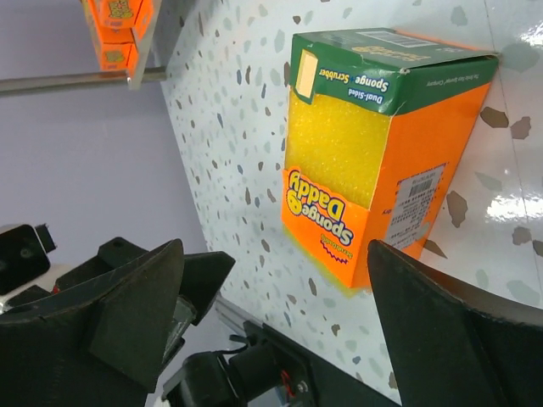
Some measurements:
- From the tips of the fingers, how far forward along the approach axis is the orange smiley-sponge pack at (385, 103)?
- About 1.1 in, forward only.
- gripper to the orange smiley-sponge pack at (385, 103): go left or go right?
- Right!
